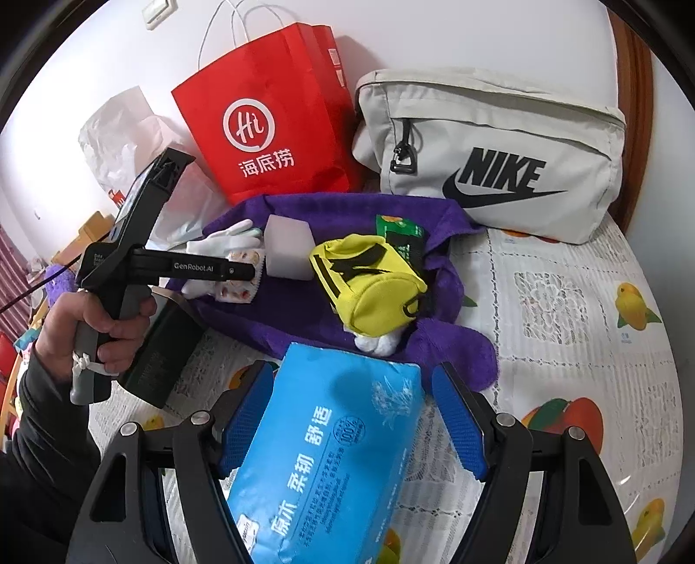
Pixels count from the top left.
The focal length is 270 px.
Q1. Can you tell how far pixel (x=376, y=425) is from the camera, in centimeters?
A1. 12.5 cm

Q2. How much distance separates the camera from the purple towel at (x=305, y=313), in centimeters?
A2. 25.8 cm

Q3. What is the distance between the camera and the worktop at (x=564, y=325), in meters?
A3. 0.184 m

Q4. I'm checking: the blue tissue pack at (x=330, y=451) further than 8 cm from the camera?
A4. Yep

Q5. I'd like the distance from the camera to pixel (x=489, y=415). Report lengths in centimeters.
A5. 7.6 cm

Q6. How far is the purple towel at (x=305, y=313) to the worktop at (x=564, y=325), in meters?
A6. 0.248 m

